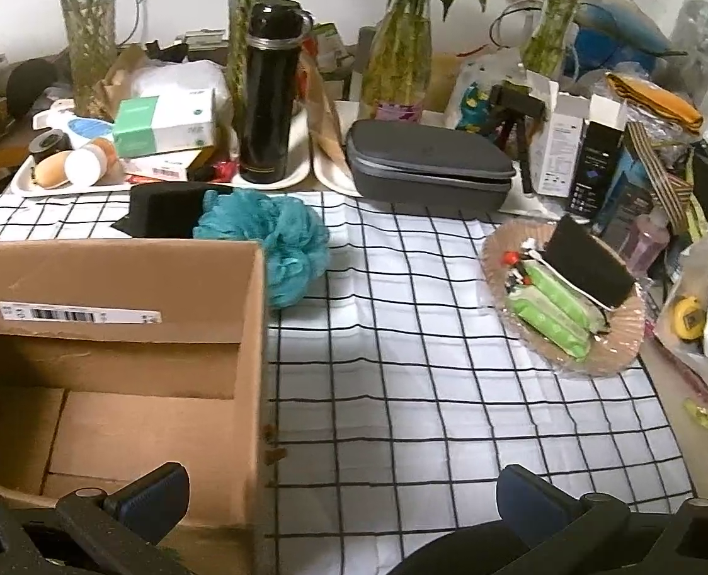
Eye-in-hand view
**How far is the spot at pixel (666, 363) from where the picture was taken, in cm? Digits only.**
49

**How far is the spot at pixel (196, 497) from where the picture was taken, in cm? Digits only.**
30

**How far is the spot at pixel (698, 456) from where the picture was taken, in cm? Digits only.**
40

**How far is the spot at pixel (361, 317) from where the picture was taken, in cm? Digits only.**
46

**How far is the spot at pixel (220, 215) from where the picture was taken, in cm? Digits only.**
41

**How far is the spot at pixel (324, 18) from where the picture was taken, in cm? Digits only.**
103

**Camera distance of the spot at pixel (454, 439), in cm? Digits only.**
38

